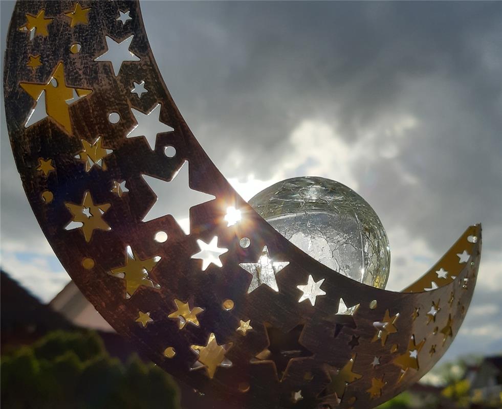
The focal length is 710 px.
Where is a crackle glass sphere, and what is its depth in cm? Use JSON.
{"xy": [329, 226], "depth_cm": 39.8}
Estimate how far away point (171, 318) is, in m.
0.355
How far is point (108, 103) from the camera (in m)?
0.356
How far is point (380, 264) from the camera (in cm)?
41.3
